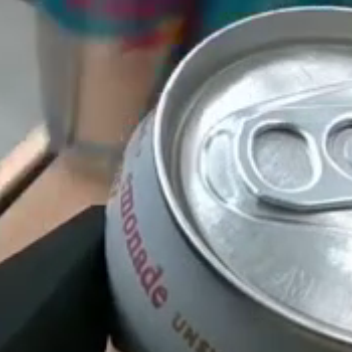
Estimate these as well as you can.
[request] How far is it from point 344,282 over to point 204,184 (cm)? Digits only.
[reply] 2
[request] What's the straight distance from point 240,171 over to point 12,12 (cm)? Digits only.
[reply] 174
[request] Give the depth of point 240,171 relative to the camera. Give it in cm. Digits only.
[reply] 8
